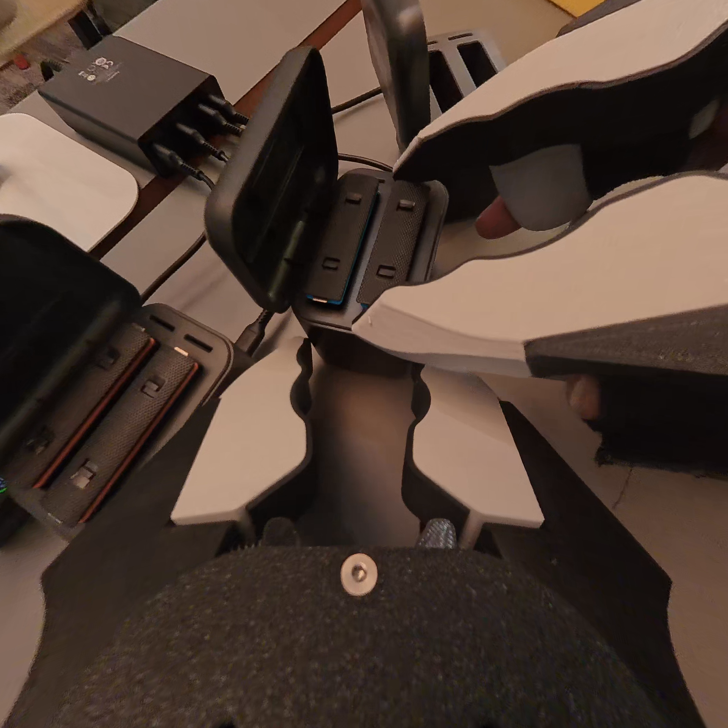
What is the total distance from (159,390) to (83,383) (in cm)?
2.6

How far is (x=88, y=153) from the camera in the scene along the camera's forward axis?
21.2 cm

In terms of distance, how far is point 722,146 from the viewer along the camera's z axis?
3.16 inches

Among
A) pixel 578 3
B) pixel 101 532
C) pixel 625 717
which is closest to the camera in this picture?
pixel 625 717

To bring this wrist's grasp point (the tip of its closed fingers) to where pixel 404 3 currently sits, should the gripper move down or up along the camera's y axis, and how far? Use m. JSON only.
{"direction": "up", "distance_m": 0.105}

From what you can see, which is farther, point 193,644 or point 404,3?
point 404,3

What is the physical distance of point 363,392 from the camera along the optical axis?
15.0 centimetres

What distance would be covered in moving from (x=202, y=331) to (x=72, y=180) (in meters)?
0.199

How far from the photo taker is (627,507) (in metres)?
0.127

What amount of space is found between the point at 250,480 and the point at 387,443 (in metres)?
0.083

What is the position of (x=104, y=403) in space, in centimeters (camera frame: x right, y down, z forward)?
(-8.5, 1.3, 10.0)

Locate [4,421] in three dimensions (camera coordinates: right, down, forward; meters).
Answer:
(-0.119, 0.019, 0.101)

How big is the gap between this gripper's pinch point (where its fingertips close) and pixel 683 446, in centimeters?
10.9

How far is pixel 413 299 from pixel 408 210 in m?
0.054

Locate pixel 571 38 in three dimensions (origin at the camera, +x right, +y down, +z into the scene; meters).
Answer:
(0.055, -0.086, 0.080)

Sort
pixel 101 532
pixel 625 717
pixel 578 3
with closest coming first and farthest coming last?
pixel 625 717 < pixel 101 532 < pixel 578 3

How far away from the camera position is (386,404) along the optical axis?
0.483 ft

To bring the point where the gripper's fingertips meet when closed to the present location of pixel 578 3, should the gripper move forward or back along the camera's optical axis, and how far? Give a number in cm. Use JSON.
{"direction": "forward", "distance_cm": 7.8}

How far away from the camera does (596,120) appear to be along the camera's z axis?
7.9 cm

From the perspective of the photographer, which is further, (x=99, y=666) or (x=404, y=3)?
(x=404, y=3)

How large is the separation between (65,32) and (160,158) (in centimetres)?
255.4

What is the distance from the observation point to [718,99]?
0.238 feet

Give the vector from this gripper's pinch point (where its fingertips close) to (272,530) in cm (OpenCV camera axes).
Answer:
(-1.6, 4.1, -8.6)

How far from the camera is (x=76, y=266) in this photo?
0.097m

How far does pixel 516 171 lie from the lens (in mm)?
105

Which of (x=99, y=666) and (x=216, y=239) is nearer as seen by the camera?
(x=99, y=666)
